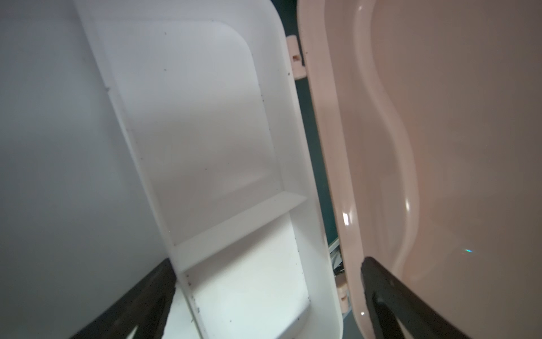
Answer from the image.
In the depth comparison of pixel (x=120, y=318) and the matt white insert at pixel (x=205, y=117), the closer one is pixel (x=120, y=318).
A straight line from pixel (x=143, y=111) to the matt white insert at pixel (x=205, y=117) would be 27 mm long.
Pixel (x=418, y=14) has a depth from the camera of 90 mm.
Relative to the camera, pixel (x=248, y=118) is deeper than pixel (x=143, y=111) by 31 mm.
